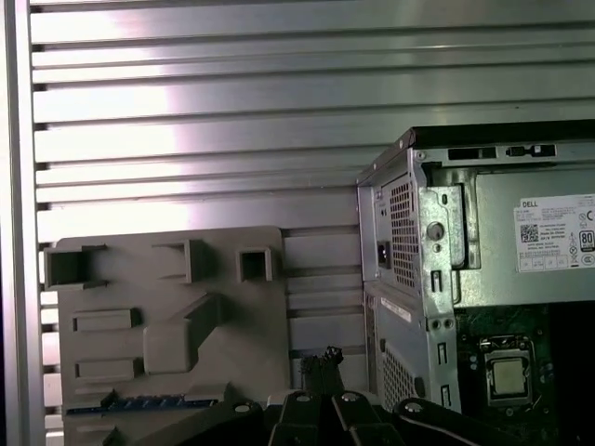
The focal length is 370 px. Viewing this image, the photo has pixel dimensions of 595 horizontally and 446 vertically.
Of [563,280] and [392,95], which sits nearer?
[563,280]

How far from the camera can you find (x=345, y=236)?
364mm

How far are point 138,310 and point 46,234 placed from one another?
11.9 cm

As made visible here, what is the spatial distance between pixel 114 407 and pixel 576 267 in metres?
0.373

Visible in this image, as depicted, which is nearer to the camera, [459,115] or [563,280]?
[563,280]

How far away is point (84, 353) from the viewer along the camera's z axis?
1.141 ft

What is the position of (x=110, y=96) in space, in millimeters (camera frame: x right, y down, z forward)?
(-185, -131, 363)

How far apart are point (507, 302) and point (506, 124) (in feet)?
0.326

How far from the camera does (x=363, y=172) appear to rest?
327mm

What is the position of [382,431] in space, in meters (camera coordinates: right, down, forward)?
(0.022, 0.052, 0.093)

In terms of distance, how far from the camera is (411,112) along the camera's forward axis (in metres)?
0.370

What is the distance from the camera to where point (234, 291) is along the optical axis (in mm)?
353

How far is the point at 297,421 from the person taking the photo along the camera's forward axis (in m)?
0.099

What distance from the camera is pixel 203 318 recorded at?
0.282 meters

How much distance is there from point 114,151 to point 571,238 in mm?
379

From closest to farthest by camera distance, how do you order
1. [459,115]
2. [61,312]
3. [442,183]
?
[442,183] → [61,312] → [459,115]

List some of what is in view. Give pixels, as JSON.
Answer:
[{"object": "grey fixture plate", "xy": [167, 316]}]

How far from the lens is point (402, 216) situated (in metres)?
0.269
